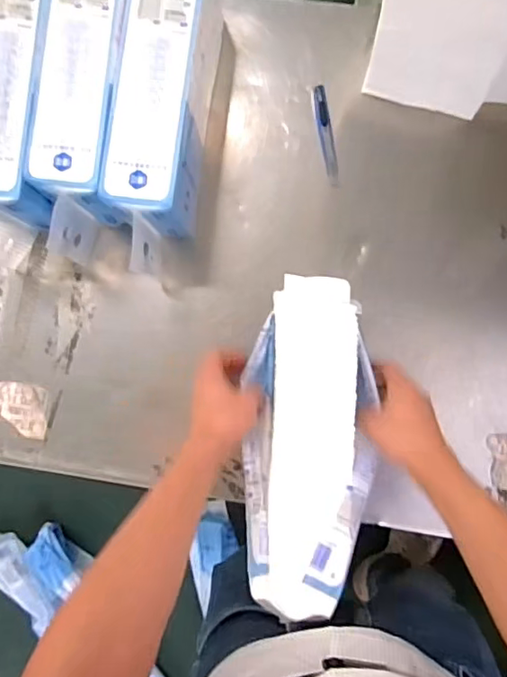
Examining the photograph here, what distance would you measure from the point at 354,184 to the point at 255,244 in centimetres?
16.3

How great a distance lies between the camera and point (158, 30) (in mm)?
602

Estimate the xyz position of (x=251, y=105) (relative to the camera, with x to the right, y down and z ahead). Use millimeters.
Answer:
(-4, -328, 749)

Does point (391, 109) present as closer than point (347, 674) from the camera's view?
No

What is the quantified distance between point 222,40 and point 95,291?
0.399 metres

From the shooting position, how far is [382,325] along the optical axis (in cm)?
74.3

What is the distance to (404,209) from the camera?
76.0 centimetres

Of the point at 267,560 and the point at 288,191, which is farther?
the point at 288,191

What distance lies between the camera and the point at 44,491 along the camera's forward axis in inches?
54.49

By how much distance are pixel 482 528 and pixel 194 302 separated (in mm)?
448

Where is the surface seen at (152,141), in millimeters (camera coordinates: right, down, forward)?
(-115, -224, 605)

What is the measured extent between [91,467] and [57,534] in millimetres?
749

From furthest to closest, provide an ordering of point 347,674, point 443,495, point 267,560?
point 267,560, point 443,495, point 347,674

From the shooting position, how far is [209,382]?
2.017 feet

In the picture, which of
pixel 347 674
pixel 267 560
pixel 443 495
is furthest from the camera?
pixel 267 560

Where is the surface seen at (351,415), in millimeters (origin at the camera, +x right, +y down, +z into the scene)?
(103, 80, 590)

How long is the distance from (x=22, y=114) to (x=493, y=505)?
2.057 feet

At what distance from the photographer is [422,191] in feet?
2.483

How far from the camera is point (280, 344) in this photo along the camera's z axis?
604mm

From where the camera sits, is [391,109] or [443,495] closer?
[443,495]

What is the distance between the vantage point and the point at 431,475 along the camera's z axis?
21.13 inches

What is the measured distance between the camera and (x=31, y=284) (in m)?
0.761

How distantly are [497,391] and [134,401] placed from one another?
48.5cm
